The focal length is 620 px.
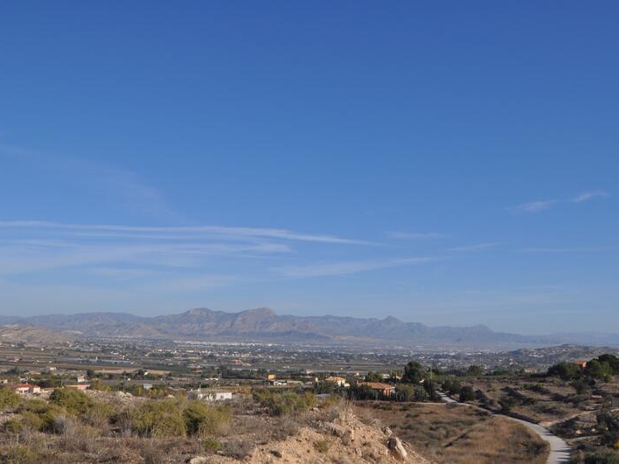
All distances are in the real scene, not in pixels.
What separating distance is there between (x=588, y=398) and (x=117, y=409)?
5051cm

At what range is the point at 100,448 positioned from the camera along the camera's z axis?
43.0 feet

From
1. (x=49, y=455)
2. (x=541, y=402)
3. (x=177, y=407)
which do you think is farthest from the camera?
(x=541, y=402)

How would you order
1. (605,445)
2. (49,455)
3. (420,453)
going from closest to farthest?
(49,455) → (420,453) → (605,445)

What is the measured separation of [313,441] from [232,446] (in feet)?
9.47

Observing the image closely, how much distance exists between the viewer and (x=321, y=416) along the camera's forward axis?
62.1 ft

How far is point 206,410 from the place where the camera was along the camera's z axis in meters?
16.8

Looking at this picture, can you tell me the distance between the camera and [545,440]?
40.1 m

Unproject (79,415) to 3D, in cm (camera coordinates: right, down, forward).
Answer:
(-641, 513, 1740)

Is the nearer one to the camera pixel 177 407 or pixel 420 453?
pixel 177 407

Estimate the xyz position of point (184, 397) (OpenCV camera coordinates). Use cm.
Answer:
(-411, 545, 2055)

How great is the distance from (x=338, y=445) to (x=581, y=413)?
137 feet

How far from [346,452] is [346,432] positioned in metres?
1.02

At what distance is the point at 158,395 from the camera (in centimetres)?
2783

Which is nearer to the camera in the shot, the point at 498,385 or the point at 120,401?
the point at 120,401

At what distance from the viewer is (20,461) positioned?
39.1 ft

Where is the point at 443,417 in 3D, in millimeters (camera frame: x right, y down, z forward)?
(11069, 15289, 51265)

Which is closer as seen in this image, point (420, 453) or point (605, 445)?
point (420, 453)

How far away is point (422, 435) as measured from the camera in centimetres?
4237

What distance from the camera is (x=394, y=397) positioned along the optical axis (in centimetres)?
6477

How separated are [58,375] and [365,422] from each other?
217 ft

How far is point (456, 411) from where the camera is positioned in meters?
56.0

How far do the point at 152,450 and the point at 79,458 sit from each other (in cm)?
143
